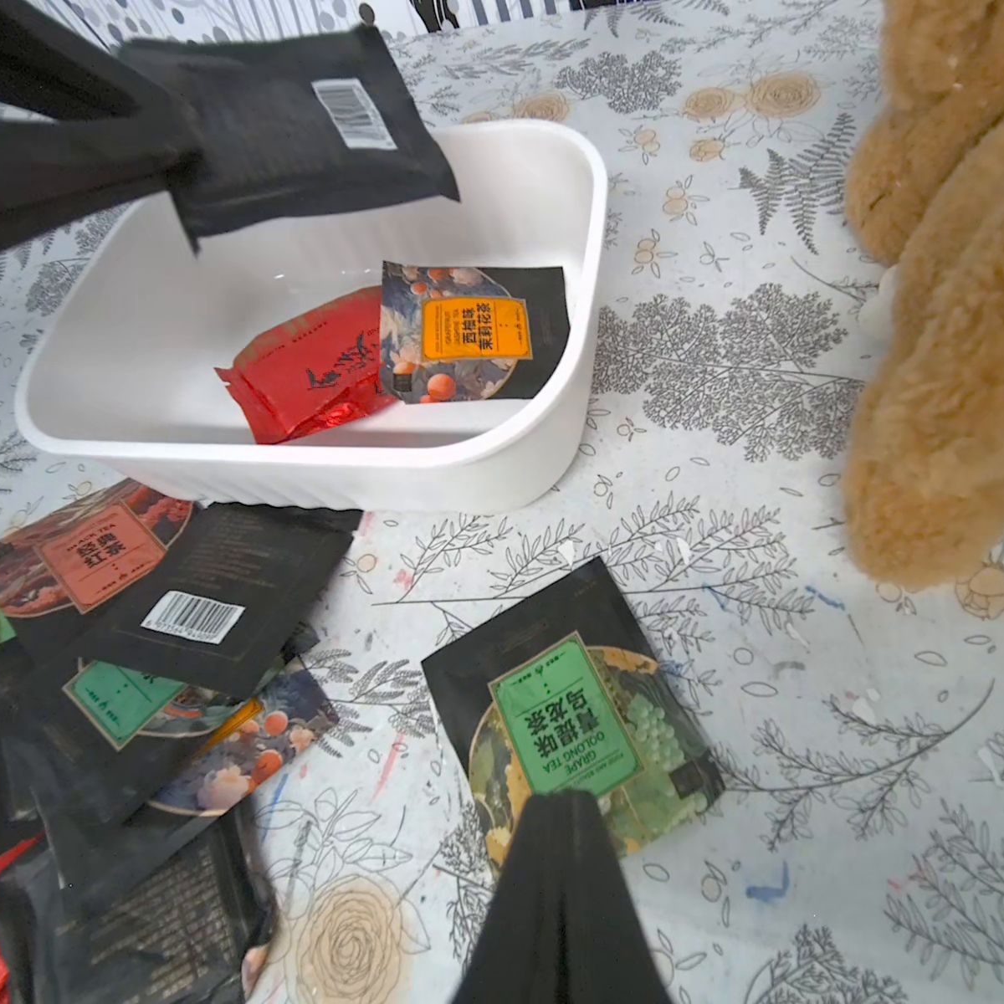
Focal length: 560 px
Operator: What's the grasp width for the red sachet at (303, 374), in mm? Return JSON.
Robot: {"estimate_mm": 67}
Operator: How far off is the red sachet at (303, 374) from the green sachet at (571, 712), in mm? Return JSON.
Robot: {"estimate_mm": 181}
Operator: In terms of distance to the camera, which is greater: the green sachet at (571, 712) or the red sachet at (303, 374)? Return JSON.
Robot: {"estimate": "red sachet"}
